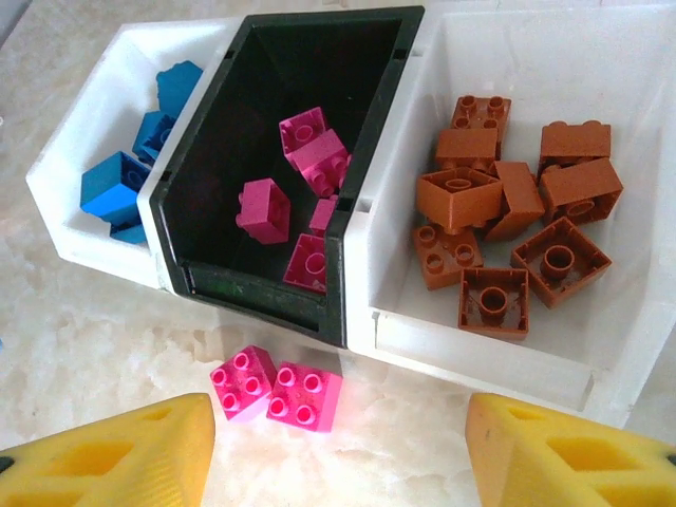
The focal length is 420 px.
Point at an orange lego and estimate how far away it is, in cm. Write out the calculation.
Location: (445, 254)
Edges: (419, 260), (476, 244)
Apparent size = sqrt((476 - 419)^2 + (260 - 244)^2) = 59 px
Physical size: about 3.1 cm
Depth = focal length * physical size / apparent size = 420 * 3.1 / 59 = 22.1 cm
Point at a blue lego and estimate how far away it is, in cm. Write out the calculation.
Location: (176, 81)
Edges: (160, 109), (187, 60)
Apparent size = sqrt((187 - 160)^2 + (109 - 60)^2) = 56 px
Physical size: about 4.3 cm
Depth = focal length * physical size / apparent size = 420 * 4.3 / 56 = 32.2 cm
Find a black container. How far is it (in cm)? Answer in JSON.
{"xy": [289, 63], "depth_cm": 28.1}
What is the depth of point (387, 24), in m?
0.226
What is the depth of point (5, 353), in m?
0.333
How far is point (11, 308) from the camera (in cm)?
35.2
